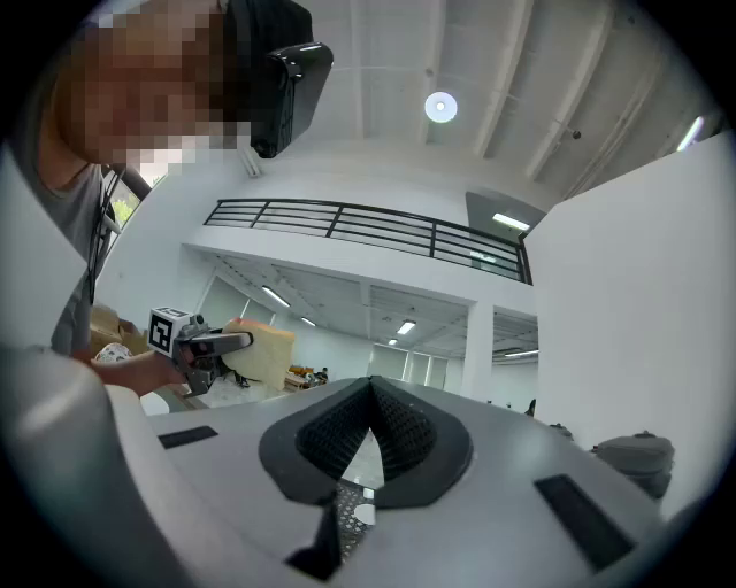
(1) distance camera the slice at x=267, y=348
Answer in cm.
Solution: 27.0 cm
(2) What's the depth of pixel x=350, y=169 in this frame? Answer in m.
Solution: 3.274 m
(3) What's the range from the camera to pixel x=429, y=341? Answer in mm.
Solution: 4962 mm
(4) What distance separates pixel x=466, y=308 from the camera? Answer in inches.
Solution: 106.2 in
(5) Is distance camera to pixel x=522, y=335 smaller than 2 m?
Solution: no
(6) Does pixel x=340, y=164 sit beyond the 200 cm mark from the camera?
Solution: yes
